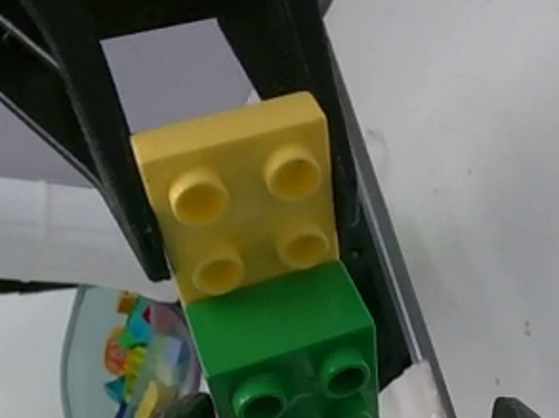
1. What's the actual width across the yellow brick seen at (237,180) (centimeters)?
Approximately 3.0 centimeters.
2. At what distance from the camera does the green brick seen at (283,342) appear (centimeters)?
That's 13.3 centimeters.
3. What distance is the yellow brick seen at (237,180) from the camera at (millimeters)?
I'd estimate 126 millimeters.
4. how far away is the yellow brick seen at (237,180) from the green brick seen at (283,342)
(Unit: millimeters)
Roughly 29 millimeters.
